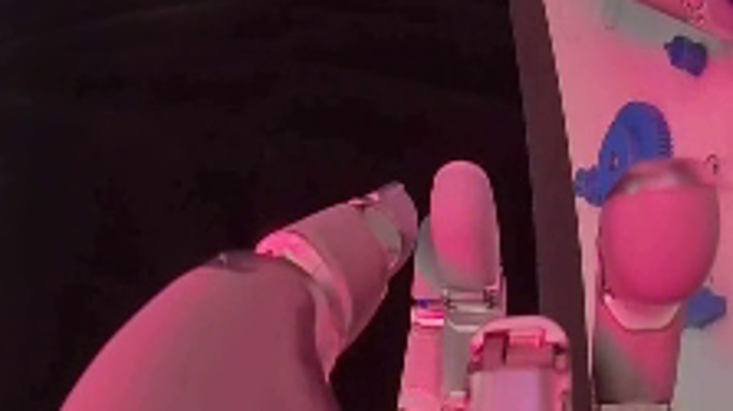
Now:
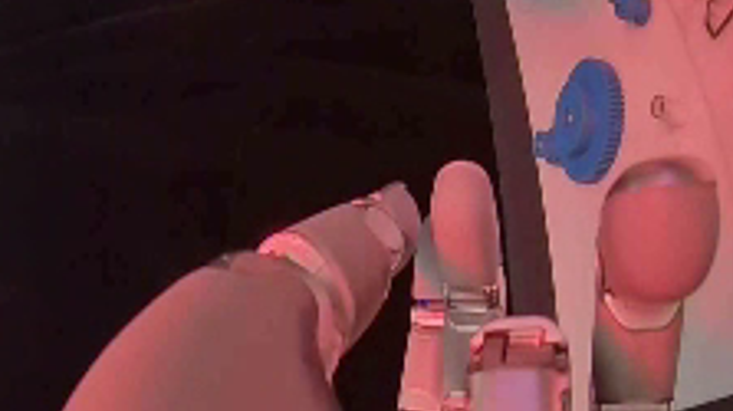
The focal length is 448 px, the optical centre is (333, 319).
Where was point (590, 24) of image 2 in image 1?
[640, 65]
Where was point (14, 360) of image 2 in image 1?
[31, 346]
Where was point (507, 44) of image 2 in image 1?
[548, 70]
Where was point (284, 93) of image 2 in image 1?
[314, 97]
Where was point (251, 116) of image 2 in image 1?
[280, 119]
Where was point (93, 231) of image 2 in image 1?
[116, 223]
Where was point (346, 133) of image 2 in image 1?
[376, 142]
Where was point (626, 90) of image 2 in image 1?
[676, 141]
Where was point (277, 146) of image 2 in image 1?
[305, 151]
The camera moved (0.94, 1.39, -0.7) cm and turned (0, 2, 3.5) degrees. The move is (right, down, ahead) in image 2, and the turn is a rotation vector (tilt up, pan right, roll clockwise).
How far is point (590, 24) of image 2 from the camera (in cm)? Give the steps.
Match in image 1: (640, 65)
Lens distortion: too large to triangulate
Depth by eye ~ 22.9 cm
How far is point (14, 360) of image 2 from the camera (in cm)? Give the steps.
Match in image 1: (31, 346)
Lens distortion: too large to triangulate
Depth by eye ~ 67.9 cm
